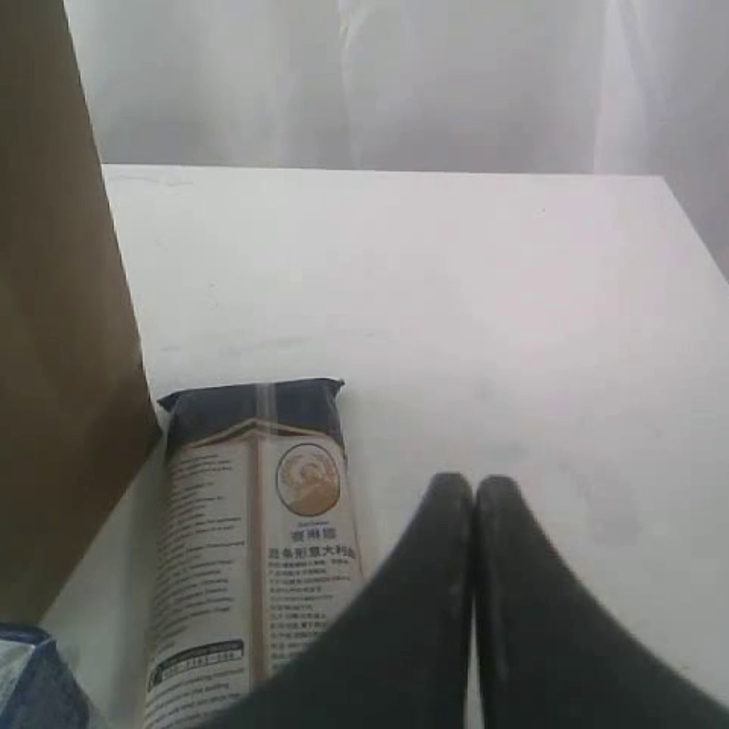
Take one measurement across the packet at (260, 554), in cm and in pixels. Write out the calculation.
Physical size ~ 9.0 cm
Edge pixels: (158, 550), (360, 559)
Apparent size = sqrt((360 - 158)**2 + (559 - 550)**2) = 202 px
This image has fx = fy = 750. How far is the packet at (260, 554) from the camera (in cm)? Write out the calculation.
Depth = focal length * physical size / apparent size = 750 * 9.0 / 202 = 33.4 cm
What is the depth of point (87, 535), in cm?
35.2
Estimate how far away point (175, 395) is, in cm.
41.3
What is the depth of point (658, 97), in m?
0.71
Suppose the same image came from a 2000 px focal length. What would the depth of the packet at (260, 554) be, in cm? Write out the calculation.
Depth = focal length * physical size / apparent size = 2000 * 9.0 / 202 = 89.1 cm
